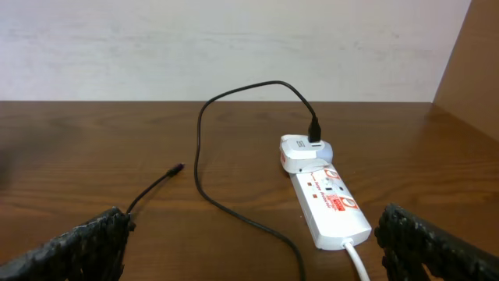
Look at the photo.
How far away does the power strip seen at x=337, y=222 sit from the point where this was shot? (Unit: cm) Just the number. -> 27.4
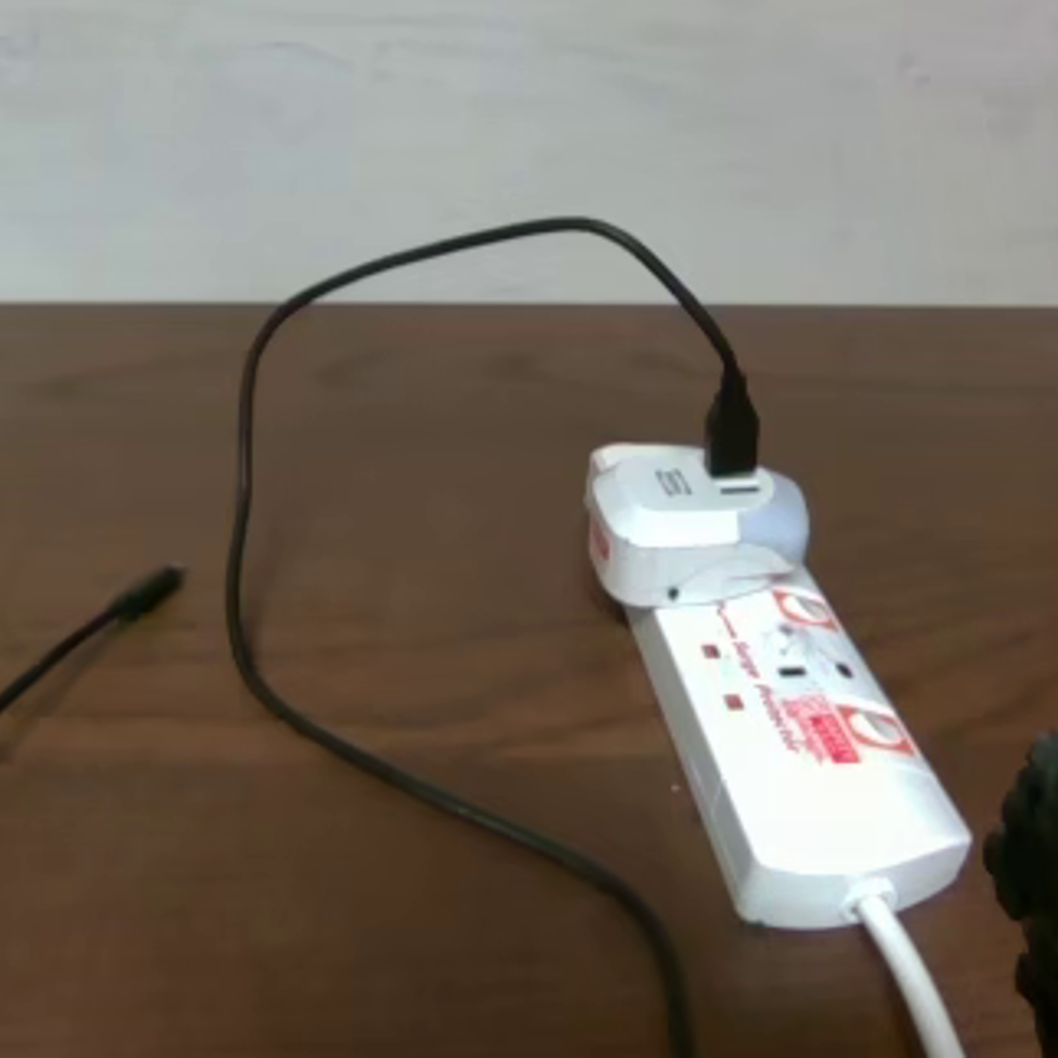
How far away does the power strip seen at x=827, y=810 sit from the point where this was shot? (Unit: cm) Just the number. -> 27.4
